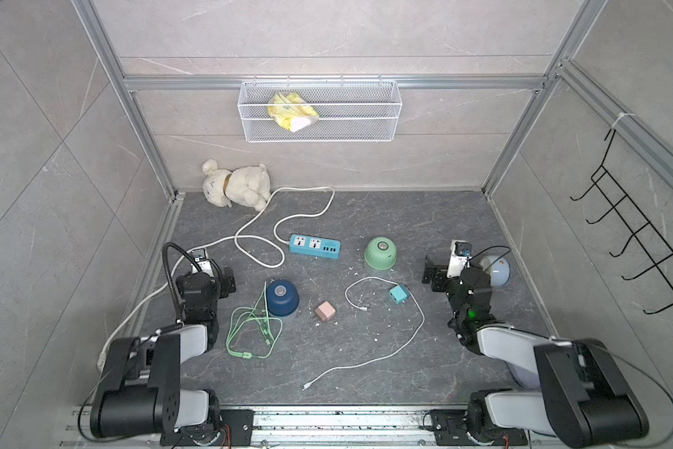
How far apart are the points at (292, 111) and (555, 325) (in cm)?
95.3
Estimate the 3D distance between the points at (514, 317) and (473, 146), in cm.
55.5
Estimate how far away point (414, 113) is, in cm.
102.3
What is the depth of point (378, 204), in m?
1.19
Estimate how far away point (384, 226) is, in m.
1.13
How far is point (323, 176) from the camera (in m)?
1.22
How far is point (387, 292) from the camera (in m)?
0.96
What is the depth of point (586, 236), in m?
0.86
